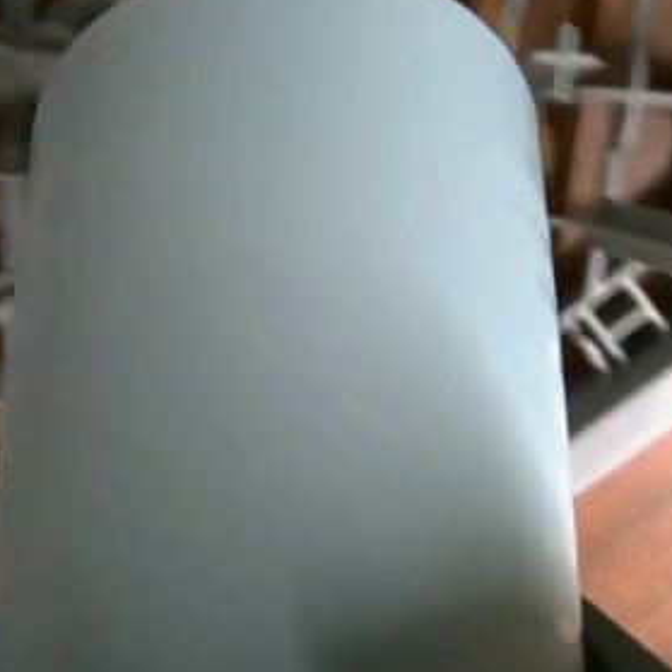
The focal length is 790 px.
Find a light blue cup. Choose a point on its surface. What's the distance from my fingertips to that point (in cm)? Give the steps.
Where the fingertips would meet: at (275, 629), depth ≈ 9.5 cm
Light blue cup: at (285, 345), depth ≈ 6.7 cm
Forward = object depth − fingertip depth = 6.7 − 9.5 = -2.8 cm
Right of the fingertips ≈ 0.1 cm
Down from the fingertips ≈ -3.5 cm
Straight-line distance = √(forward² + right² + down²) = √((-2.8)² + 0.1² + (-3.5)²) = 4.5 cm
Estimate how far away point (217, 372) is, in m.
0.067
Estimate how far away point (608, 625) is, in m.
0.080
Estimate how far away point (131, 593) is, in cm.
6.4
